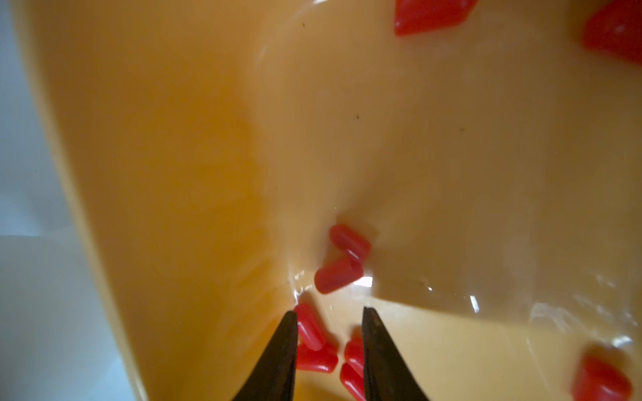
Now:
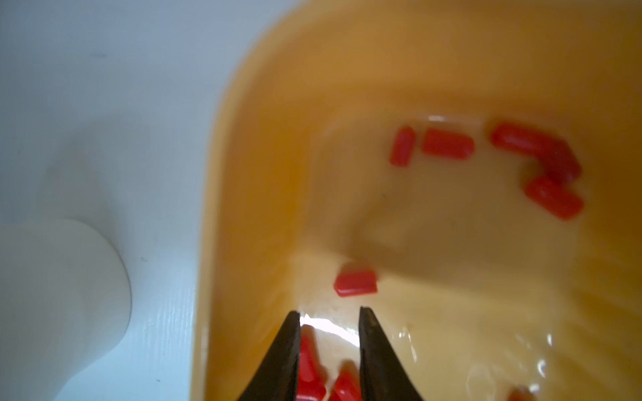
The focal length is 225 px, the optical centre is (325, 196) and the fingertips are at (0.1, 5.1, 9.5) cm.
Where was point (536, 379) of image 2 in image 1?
[624, 329]
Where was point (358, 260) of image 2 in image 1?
[352, 208]
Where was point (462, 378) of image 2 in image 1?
[519, 323]
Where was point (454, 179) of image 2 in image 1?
[454, 60]
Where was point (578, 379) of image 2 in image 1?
out of view
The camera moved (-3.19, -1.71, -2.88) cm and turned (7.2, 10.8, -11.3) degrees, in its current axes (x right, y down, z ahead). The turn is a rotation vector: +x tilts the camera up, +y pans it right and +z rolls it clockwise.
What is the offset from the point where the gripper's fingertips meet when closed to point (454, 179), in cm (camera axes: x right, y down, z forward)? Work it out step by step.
Match in image 1: (454, 60)
Lens distortion: small
With the camera's turn undone = (454, 60) rotated by (-7.2, -10.8, 11.3) degrees = (415, 125)
Parallax in y = 125 − 179 = -54 px
Pixels from centre = 125 − 196 = -71 px
Depth = (focal length × move down − pixels from centre × move ahead) ÷ parallax = (225 × (-1.71) − (-71) × (-2.88)) ÷ (-54) = (-384.75 − 204.48) ÷ (-54) = -589.23 ÷ (-54) = 10.9 cm
Right of the camera = (x − centre x) × depth ÷ focal length = (454 − 325) × 10.9 ÷ 225 = 6.2 cm
Down from the camera = (y − centre y) × depth ÷ focal length = (179 − 196) × 10.9 ÷ 225 = -0.8 cm
From the fingertips = (right, down, depth) − fingertips = (6.2, -0.8, 10.9) − (0.1, 5.1, 9.5) = (6.1, -5.9, 1.4) cm
Would closing now pinch that exact spot? no
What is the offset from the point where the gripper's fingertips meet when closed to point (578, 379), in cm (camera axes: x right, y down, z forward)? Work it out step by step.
Match in image 1: out of view, so can't triangulate
Depth by eye ≈ 11.5 cm
Right of the camera ≈ 12.9 cm
Down from the camera ≈ 8.8 cm
From the fingertips = (right, down, depth) − fingertips = (12.9, 8.8, 11.5) − (0.1, 5.1, 9.5) = (12.8, 3.7, 2.0) cm
Would closing now pinch that exact spot? no
